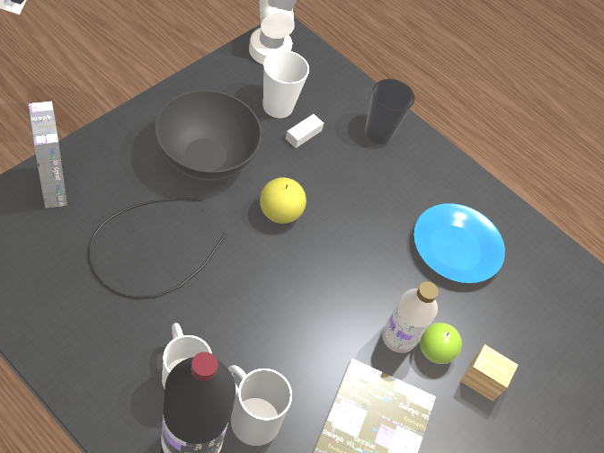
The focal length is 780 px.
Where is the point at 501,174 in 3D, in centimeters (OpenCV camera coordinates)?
(64.9, -16.8, 255.5)

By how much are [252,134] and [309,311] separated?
357 mm

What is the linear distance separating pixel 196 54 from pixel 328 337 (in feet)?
5.188

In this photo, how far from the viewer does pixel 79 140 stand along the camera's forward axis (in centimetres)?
142.8

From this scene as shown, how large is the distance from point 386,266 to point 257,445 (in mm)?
403

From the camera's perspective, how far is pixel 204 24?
2.705 m

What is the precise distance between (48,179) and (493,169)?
65.42 inches

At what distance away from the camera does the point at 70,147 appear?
141.5 cm

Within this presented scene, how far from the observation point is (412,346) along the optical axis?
4.228 feet

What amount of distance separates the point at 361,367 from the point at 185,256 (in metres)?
0.351

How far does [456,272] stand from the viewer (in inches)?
55.09

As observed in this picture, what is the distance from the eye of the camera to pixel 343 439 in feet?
3.910

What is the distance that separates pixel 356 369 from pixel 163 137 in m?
0.542

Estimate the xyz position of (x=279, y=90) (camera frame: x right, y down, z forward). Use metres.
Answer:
(-0.041, -0.255, 1.462)

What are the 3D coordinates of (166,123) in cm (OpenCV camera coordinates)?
(-24.9, -18.9, 142.9)

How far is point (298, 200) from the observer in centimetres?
135.6

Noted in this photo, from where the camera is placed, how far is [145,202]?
1372 mm

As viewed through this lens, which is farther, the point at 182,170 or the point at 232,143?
the point at 232,143

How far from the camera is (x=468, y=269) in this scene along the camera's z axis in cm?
141.4
